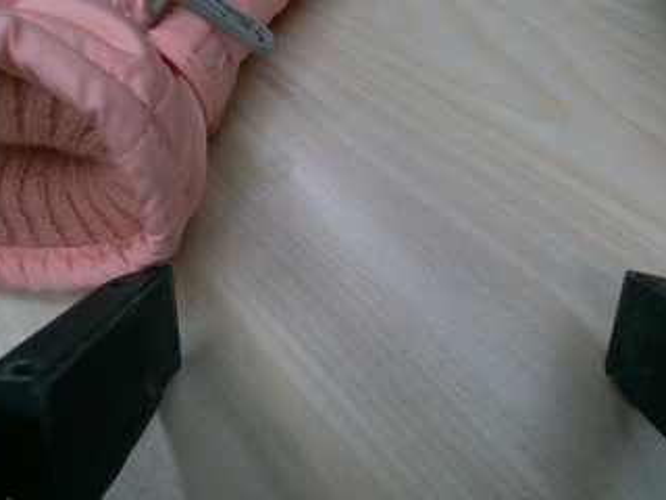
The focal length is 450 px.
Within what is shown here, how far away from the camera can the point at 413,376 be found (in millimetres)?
96

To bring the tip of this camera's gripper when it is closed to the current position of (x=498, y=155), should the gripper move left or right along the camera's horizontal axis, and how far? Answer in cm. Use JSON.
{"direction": "right", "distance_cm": 3.3}

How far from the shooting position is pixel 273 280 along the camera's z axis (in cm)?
10.7

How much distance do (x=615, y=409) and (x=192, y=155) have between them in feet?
0.34

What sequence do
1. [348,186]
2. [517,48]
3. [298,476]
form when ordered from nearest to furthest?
[298,476] → [348,186] → [517,48]

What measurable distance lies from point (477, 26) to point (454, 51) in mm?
15

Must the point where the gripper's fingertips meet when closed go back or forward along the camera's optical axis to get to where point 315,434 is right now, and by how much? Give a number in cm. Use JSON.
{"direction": "back", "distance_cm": 2.0}

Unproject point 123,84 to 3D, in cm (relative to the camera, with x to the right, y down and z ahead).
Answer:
(-3.4, -2.7, 7.4)

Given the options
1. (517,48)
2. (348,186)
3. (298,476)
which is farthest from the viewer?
(517,48)

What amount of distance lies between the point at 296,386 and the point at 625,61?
139 mm

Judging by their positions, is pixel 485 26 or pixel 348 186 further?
pixel 485 26

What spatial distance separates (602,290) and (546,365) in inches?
0.95

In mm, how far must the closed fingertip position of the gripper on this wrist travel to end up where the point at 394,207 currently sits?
18

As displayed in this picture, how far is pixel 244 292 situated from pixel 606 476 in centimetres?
8.4

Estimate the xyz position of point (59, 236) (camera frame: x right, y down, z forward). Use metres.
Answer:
(-0.061, -0.003, 0.102)

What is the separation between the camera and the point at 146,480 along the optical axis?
0.291 feet

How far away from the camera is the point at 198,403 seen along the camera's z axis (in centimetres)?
9.5

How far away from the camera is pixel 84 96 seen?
2.73 inches

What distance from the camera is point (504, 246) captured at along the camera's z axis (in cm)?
11.0

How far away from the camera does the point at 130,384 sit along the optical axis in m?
0.07

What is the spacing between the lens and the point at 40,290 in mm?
108

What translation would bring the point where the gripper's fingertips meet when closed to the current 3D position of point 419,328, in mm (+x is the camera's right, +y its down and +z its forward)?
(7, 11, -11)

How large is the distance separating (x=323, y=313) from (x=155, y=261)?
3.8 centimetres

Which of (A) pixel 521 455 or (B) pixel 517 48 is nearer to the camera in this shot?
(A) pixel 521 455

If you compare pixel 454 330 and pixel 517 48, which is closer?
pixel 454 330

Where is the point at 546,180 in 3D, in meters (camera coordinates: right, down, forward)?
(0.057, -0.018, 0.118)

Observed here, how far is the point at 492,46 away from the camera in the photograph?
0.14 meters
